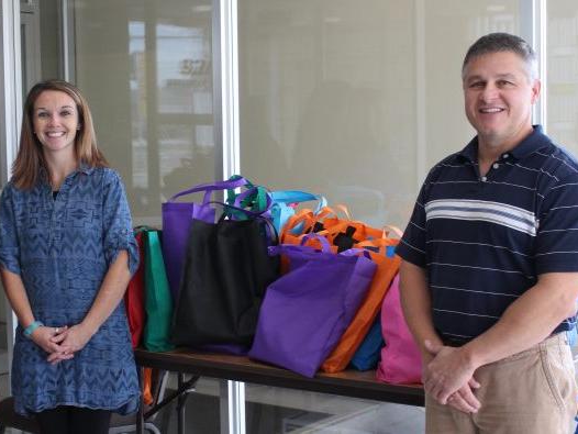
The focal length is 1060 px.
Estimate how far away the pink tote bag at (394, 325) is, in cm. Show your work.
Edge pixels: (398, 277), (391, 383)
Actual span ≈ 29.5 cm
Span in the image = √((398 - 391)² + (383 - 277)²) = 106 px
Distance = focal length · actual span / span in the image = 1060 · 29.5 / 106 = 295.0 cm
